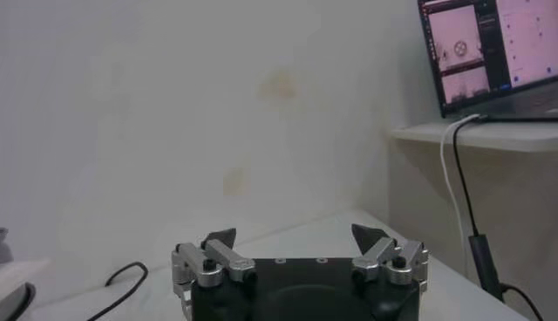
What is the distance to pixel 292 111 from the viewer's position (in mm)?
637

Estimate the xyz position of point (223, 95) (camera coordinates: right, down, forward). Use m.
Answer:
(-0.122, -0.148, 0.607)

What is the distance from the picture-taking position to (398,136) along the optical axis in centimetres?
66.4

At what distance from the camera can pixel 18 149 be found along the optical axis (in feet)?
1.816

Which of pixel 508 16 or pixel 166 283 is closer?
pixel 166 283

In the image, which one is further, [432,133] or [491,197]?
[491,197]

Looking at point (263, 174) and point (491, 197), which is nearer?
point (263, 174)

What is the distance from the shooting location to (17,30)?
526 millimetres

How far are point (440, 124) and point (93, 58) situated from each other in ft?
2.390

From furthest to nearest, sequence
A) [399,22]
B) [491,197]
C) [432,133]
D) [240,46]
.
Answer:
[491,197] → [399,22] → [240,46] → [432,133]

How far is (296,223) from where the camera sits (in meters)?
0.672

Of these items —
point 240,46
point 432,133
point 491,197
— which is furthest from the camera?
point 491,197

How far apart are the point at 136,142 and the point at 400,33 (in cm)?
63.4

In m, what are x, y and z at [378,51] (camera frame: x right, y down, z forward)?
(0.223, -0.263, 0.655)

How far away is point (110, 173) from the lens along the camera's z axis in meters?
0.589

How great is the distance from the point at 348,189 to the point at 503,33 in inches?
19.42

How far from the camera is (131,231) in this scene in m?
0.613

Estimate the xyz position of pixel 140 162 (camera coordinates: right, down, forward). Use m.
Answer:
(-0.293, -0.007, 0.596)

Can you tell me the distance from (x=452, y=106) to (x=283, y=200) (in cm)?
42.2

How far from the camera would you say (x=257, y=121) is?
2.057ft

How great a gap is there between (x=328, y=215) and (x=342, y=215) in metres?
0.033

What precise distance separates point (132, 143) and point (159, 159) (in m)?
0.060

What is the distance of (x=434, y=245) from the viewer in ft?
2.460
